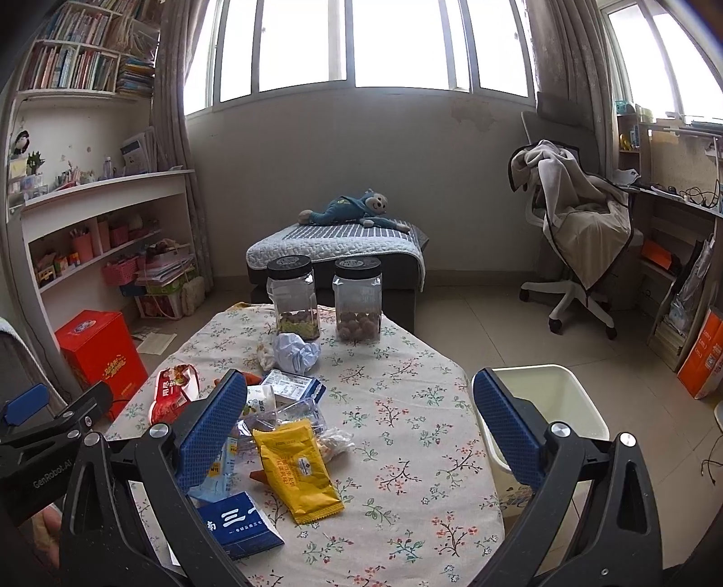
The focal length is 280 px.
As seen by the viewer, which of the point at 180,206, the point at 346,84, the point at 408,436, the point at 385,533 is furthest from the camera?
the point at 180,206

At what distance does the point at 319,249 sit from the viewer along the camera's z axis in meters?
0.824

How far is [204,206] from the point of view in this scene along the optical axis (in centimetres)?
131.9

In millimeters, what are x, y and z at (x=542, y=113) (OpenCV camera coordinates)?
(915, -927, 963)

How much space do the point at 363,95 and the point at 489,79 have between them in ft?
2.276

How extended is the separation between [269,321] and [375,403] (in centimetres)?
34.8

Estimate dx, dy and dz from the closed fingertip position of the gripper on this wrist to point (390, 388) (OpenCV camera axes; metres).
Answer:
(0.045, 0.115, 0.309)

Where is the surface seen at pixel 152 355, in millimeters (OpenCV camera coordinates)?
(-893, 255, 922)

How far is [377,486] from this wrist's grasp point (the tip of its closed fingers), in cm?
24.1

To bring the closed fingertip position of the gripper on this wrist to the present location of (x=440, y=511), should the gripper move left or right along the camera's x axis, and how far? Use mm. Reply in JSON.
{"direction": "right", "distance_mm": 87}

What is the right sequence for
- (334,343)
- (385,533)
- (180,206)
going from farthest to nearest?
(180,206), (334,343), (385,533)

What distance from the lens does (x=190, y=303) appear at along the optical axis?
123.9 centimetres

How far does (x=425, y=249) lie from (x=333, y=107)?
0.865 meters

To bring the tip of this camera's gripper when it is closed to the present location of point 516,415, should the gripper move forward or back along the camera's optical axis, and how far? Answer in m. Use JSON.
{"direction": "back", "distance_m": 0.054}

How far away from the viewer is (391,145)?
1194 mm

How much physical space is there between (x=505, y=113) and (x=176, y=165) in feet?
5.689

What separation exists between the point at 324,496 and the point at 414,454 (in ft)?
0.422

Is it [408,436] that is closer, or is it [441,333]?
[408,436]

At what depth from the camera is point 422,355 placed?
531 mm

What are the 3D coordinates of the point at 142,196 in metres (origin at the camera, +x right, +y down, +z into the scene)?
(-0.937, -0.425, 0.858)

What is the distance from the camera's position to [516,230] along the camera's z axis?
132.8cm

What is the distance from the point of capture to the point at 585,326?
992 mm

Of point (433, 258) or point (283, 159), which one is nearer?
point (283, 159)

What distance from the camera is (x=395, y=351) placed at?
1.737 ft

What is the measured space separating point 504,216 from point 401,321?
90.4 centimetres

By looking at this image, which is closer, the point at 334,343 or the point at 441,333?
the point at 334,343

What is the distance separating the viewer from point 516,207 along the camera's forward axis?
1276 mm
